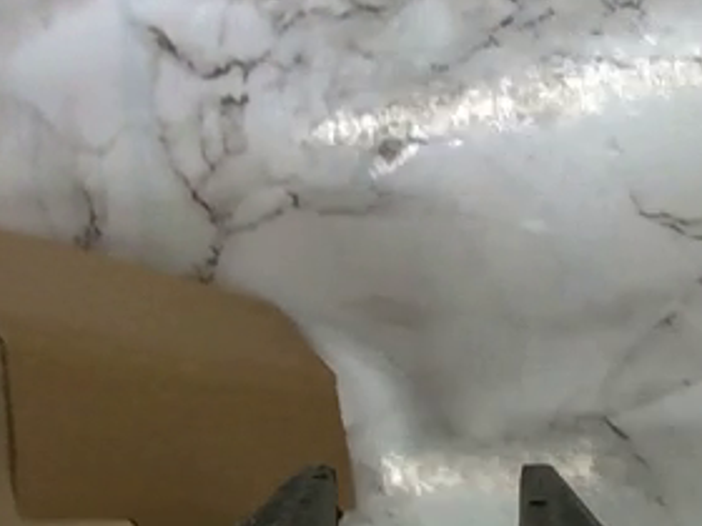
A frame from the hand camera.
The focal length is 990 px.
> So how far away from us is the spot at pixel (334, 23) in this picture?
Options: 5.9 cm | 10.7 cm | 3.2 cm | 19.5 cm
19.5 cm
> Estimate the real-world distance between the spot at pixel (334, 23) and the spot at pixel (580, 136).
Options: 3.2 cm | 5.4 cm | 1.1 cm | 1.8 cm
5.4 cm
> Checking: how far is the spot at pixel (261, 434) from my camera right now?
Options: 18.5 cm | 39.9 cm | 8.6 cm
18.5 cm
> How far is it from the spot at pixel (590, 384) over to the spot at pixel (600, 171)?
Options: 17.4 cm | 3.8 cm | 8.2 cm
3.8 cm
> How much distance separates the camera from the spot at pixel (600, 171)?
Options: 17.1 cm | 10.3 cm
17.1 cm
